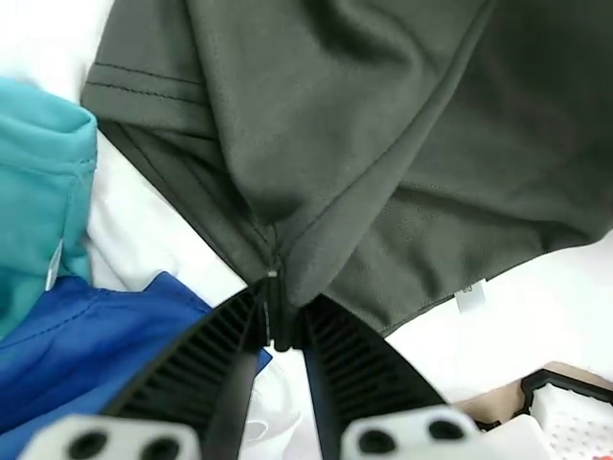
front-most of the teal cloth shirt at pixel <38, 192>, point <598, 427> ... The teal cloth shirt at pixel <38, 192>
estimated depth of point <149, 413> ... 80 millimeters
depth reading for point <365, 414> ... 80 millimeters
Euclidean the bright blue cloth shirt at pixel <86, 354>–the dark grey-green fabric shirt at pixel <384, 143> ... 138 millimeters
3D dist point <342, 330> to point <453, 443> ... 39 millimeters
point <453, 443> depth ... 72 millimeters
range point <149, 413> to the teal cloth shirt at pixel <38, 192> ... 114 millimeters
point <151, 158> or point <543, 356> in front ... Point <151, 158>
